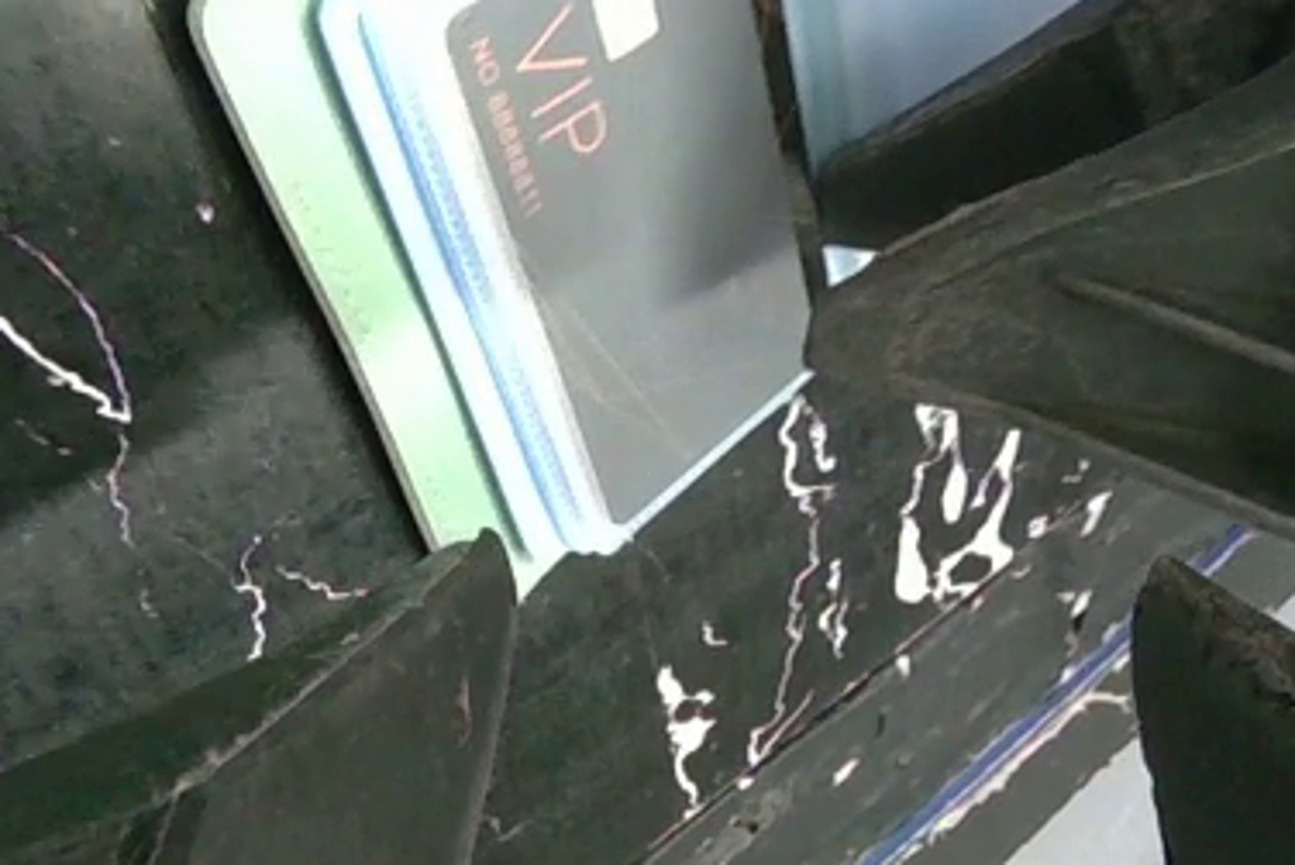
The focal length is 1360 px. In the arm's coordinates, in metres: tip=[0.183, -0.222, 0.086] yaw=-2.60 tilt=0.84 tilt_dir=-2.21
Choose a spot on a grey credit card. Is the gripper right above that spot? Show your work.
Grey credit card: at (628, 84)
Where the gripper would land: (509, 366)
Error right in the image ≈ 0.023 m
Error up in the image ≈ 0.034 m
Image right, in the arm's axes = (cos(yaw), sin(yaw)) = (cos(-2.60), sin(-2.60)) = (-0.857, -0.516)
Image up, in the arm's axes = (-sin(yaw), cos(yaw)) = (0.516, -0.857)
Move = error right × image right + error up × image up = 0.023 × (-0.857, -0.516) + 0.034 × (0.516, -0.857) = (-0.002, -0.041) m
Goal = tip + move = (0.183, -0.222) + (-0.002, -0.041) = (0.181, -0.263) m
Distance to move = √((-0.002)² + (-0.041)²) = 0.041 m
Lined up (within 0.02 m)? 0.041 ≥ 0.02, so no
